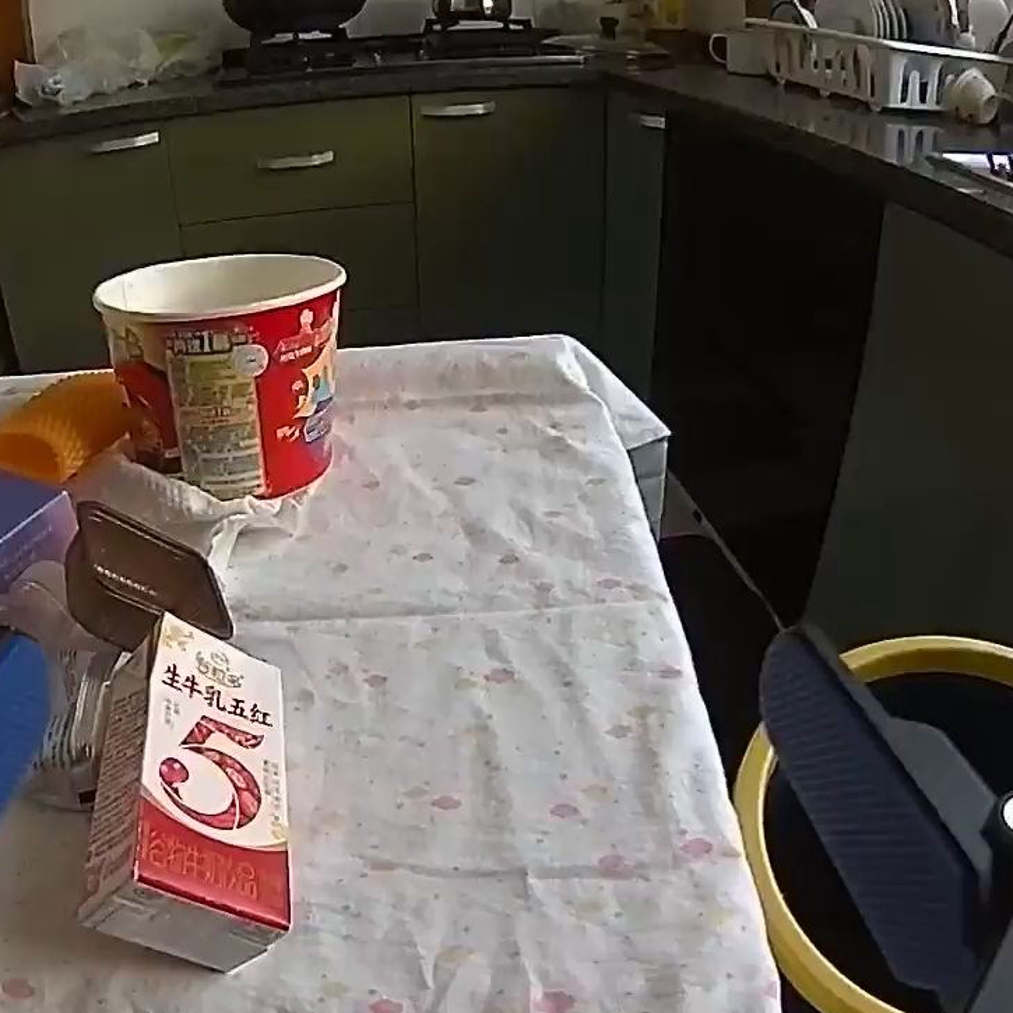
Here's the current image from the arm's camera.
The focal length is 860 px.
Operator: Going by the picture, should the red instant-noodle cup be shifted left or right to make it less off-centre?
Robot: right
Operator: Suppose the red instant-noodle cup and a cup placed at the exact middle of the image trade positions. Which way does the red instant-noodle cup travel, right or left?
Robot: right
Operator: Moving sideways at a steady speed, the milk carton @ (197, 802) would exit the picture quickest by heading which way, left or right?
Robot: left
Operator: If something struck the milk carton @ (197, 802) on its left as seen in the photo, would the milk carton @ (197, 802) move toward the middle or the edge of the frame?
Robot: the middle
